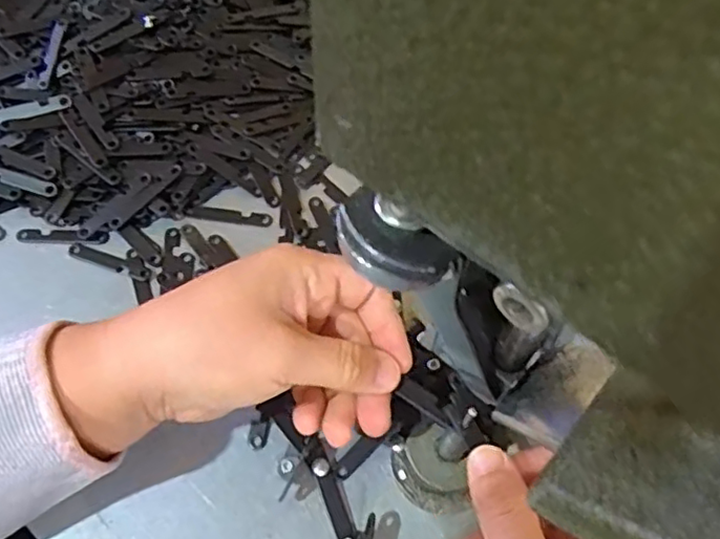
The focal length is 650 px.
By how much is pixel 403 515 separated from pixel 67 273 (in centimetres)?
22.4

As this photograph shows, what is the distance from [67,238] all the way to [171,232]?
0.059 metres

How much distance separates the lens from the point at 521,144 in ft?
0.244

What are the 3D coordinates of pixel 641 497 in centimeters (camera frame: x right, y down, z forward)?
(5.7, 4.6, 13.2)

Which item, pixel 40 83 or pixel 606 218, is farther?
pixel 40 83

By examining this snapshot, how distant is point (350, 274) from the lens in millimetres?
290

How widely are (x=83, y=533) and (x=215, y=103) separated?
25.3 centimetres

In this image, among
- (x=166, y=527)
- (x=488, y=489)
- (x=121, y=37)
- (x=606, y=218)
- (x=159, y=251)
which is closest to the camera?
(x=606, y=218)

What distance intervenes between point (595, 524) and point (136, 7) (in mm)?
414

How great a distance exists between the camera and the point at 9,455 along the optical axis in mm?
246

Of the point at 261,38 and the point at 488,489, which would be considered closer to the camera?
the point at 488,489

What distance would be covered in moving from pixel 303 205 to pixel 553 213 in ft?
1.032

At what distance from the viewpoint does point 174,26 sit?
42.5 cm

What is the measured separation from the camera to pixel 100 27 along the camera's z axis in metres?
0.419

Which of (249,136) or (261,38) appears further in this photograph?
(261,38)

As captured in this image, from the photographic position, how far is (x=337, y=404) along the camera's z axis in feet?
0.935

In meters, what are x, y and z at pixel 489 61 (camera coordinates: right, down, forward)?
(0.013, -0.022, 0.069)

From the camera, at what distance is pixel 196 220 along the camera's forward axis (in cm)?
37.9

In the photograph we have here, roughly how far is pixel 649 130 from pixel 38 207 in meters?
0.381

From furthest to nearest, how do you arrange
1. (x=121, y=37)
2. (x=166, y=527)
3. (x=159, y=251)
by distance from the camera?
(x=121, y=37) → (x=159, y=251) → (x=166, y=527)

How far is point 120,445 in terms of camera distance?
0.918ft

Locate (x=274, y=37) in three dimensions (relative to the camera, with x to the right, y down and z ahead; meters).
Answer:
(-0.058, -0.158, 0.447)

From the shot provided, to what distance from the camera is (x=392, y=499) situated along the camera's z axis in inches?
12.11
